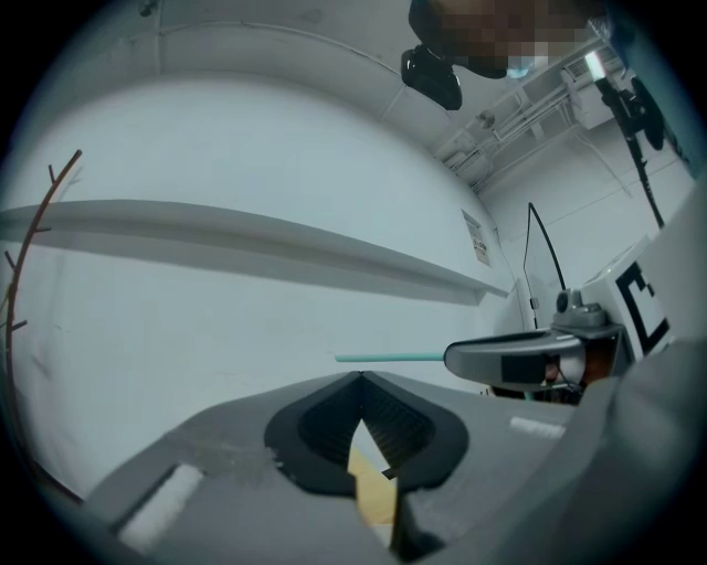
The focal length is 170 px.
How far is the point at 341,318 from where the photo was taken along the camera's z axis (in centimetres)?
66.4

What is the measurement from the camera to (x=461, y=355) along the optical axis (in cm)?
11.4

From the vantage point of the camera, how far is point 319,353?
1.909 ft

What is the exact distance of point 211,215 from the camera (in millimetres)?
430

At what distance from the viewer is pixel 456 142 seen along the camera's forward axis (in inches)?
54.64

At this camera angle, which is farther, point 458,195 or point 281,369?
point 458,195

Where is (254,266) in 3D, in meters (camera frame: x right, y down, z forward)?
(-0.376, -0.067, 0.560)

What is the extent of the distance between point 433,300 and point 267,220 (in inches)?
37.45

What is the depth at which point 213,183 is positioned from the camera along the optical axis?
0.409 m

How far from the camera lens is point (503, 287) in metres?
1.340

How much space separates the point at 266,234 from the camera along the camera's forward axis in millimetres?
568

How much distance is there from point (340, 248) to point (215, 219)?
48.2cm

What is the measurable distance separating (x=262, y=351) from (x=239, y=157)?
73.8cm

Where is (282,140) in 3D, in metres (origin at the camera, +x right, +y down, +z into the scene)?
(-0.347, -0.676, 0.599)

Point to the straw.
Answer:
[387, 356]

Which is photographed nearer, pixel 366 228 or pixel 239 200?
pixel 239 200

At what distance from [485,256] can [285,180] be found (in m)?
1.745
